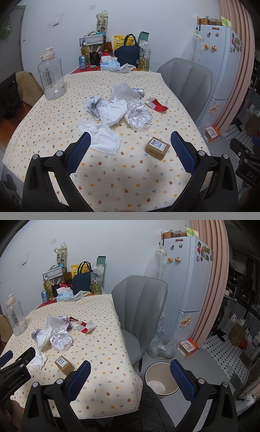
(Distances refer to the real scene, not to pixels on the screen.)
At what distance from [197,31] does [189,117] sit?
128.6 centimetres

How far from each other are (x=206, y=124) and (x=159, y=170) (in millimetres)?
1342

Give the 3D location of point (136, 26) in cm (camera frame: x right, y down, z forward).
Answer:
(7.0, -85.0, 84.3)

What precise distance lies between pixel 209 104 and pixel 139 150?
1.137 meters

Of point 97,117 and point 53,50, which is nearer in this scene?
point 97,117

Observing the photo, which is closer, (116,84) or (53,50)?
(116,84)

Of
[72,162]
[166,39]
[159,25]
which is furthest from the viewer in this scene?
[166,39]

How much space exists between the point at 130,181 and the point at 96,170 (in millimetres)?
72

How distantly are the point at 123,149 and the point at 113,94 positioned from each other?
16.6 centimetres

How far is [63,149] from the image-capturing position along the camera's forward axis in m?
0.185

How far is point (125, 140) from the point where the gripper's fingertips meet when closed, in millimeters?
118

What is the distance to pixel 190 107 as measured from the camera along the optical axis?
611mm

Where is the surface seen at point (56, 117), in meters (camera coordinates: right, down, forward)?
(-0.249, 0.043, 0.273)

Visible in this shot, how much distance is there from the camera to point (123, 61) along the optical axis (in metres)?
0.747

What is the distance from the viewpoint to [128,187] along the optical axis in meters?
0.139

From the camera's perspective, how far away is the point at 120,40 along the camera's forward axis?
79.6cm

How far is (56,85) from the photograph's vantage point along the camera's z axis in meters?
0.350

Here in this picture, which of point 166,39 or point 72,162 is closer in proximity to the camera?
point 72,162

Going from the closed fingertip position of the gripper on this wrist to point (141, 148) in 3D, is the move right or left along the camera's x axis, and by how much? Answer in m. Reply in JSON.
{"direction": "right", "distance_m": 0.027}

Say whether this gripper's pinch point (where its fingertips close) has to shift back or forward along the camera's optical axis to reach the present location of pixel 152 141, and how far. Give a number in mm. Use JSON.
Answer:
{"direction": "forward", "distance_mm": 74}

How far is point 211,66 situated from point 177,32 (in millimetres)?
581

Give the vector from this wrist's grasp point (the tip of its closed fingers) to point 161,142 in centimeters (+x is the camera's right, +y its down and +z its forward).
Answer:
(7.0, 4.9, 7.1)

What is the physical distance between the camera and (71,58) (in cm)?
93.7

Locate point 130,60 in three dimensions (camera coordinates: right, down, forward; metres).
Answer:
(0.000, -0.350, 0.749)

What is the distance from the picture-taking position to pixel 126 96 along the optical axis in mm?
305

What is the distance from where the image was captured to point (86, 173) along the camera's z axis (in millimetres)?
152

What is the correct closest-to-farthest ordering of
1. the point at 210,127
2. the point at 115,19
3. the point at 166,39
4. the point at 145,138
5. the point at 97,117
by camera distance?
the point at 145,138, the point at 97,117, the point at 115,19, the point at 166,39, the point at 210,127
